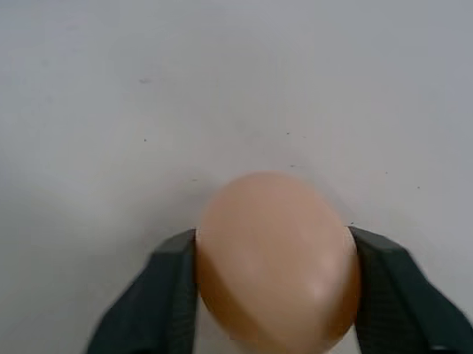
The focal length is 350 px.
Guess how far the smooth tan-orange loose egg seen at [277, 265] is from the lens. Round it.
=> Around 3 in.
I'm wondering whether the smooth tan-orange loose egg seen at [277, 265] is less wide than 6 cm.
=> Yes
